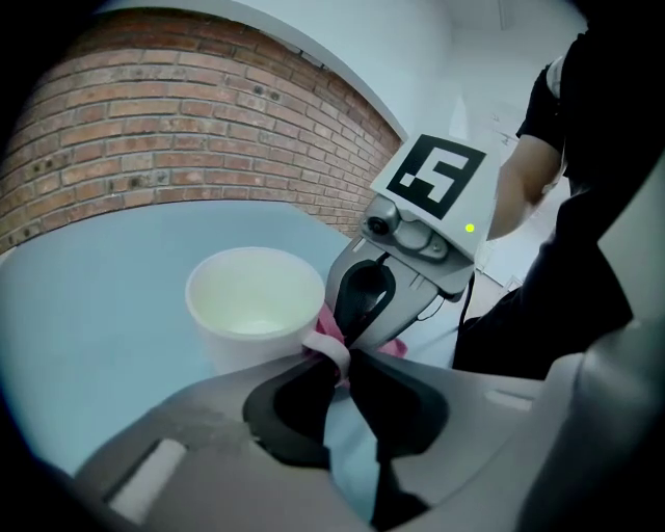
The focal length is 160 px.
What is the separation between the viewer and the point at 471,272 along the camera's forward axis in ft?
0.278

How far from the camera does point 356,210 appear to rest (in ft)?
3.709

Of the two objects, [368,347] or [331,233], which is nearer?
[368,347]

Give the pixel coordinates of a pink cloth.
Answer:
(391, 347)

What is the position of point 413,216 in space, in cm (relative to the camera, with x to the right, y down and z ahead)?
(5.1, -3.6, 9.4)

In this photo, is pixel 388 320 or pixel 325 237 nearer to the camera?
pixel 388 320

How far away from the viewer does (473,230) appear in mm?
66

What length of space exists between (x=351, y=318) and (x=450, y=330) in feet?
0.761

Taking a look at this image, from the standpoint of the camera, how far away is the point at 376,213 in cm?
10.5

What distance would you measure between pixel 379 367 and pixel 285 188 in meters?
0.776

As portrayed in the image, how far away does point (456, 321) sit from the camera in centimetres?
27.4

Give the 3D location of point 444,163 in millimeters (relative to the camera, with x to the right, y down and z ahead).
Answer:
(68, -67, 75)

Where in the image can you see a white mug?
[254, 301]

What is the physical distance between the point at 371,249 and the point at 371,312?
0.053 meters

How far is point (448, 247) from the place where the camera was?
0.299 feet

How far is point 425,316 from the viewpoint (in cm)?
26.2

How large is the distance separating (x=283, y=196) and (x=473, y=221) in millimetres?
766

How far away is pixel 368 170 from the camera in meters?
0.971

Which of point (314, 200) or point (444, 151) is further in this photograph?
point (314, 200)
